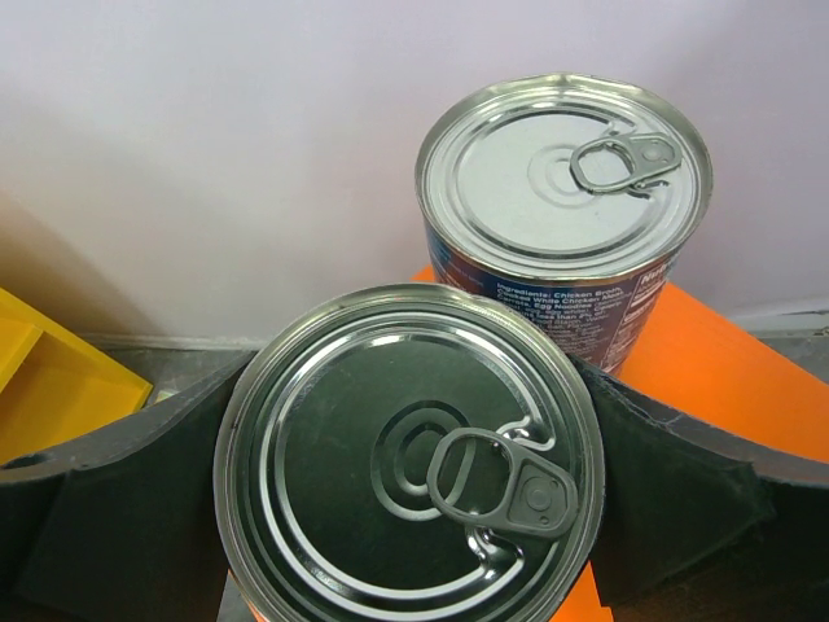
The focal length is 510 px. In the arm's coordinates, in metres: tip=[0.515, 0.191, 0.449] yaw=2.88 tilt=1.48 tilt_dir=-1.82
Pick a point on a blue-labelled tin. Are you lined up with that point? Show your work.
Blue-labelled tin: pixel (565, 182)
Going straight down, the gripper lands at: (408, 369)
Error right in the image ≈ 0.050 m
Error up in the image ≈ 0.048 m
Image right, in the arm's axes = (cos(yaw), sin(yaw)) = (cos(2.88), sin(2.88)) = (-0.966, 0.259)
Image up, in the arm's axes = (-sin(yaw), cos(yaw)) = (-0.259, -0.966)
Move = error right × image right + error up × image up = 0.050 × (-0.966, 0.259) + 0.048 × (-0.259, -0.966) = (-0.061, -0.033) m
Goal = tip + move = (0.515, 0.191) + (-0.061, -0.033) = (0.454, 0.158) m
Length of the move = √((-0.061)² + (-0.033)²) = 0.069 m
Lined up (within 0.02 m)? 0.069 ≥ 0.02, so no
